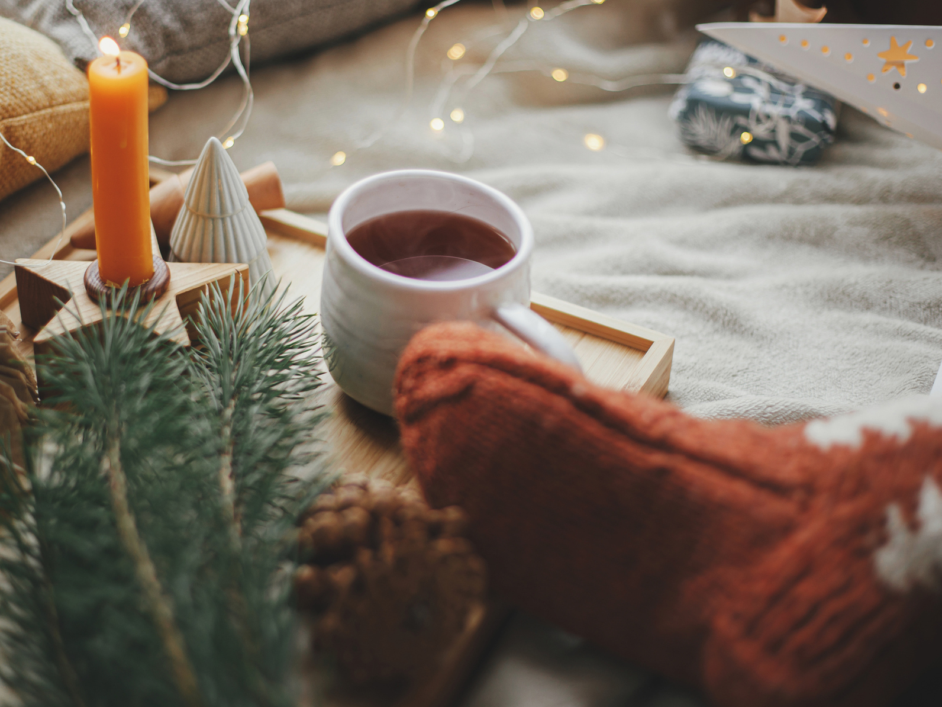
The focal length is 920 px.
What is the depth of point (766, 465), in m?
0.32
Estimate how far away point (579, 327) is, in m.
0.50
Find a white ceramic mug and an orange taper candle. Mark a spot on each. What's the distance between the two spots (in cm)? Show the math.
White ceramic mug: pixel (414, 303), depth ~ 38.1 cm
Orange taper candle: pixel (119, 164), depth ~ 38.3 cm
Offset in the image plane ~ 13.5 cm
Depth offset = 38.3 - 38.1 = 0.2 cm
Distance = sqrt(offset in the image plane**2 + depth offset**2) = sqrt(13.5**2 + 0.2**2) = 13.5 cm
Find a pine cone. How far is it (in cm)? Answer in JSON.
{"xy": [385, 579], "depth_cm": 30.8}
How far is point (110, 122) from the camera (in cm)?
37.1
